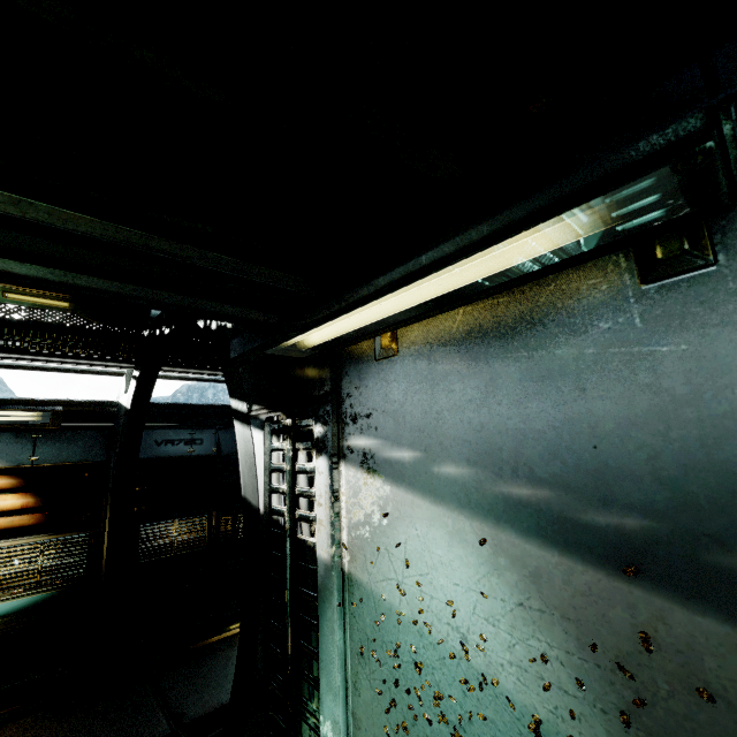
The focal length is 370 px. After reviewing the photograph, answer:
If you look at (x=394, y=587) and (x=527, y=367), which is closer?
(x=527, y=367)

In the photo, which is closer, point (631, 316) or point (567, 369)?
point (631, 316)

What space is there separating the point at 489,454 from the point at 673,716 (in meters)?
0.69

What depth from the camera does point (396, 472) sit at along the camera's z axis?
151 cm

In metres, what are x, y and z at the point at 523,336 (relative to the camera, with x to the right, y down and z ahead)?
(0.49, -0.10, 1.16)

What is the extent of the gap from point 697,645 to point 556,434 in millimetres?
514

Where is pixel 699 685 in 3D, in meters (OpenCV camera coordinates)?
(0.71, 0.68, 0.79)

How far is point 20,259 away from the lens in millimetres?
985

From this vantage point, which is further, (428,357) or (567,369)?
(428,357)

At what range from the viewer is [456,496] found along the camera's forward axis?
1.28 meters

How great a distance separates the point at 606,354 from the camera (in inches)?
38.6

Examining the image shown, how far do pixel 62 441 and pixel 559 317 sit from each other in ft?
27.4

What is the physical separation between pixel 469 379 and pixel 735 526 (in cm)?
73

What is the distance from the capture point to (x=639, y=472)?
2.96ft

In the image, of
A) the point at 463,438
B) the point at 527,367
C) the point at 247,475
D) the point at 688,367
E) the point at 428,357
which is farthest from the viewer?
the point at 247,475

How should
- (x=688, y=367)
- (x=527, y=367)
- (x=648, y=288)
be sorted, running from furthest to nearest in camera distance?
(x=527, y=367)
(x=648, y=288)
(x=688, y=367)

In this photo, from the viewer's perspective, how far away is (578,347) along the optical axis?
103 cm

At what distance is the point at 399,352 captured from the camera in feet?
5.12

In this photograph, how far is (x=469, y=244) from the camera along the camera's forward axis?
3.08ft

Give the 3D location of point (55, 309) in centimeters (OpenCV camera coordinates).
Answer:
(-417, -79, 491)

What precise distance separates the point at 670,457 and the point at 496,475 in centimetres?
45

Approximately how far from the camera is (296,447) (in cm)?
211

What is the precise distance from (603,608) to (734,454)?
0.49 meters
